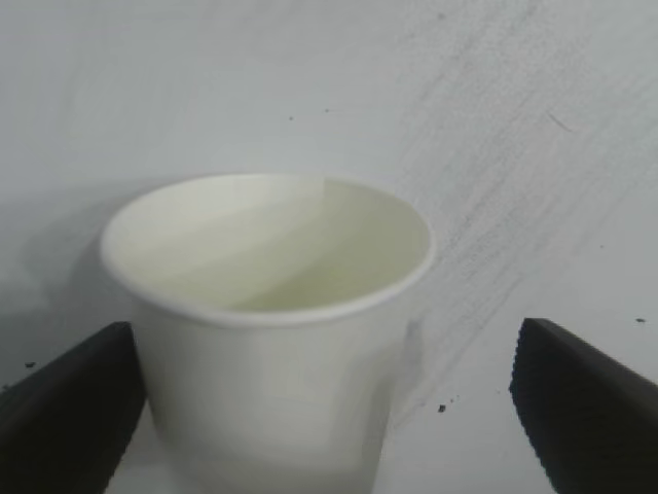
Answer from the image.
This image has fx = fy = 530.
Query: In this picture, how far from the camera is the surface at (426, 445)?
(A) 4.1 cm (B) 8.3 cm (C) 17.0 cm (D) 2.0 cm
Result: C
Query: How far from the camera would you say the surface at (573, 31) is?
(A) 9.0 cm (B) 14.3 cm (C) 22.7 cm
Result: B
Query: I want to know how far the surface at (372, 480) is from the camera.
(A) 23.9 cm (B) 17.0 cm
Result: B
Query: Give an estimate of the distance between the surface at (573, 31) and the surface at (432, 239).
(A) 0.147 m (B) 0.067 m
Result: B
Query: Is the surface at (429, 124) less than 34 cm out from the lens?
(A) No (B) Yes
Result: B
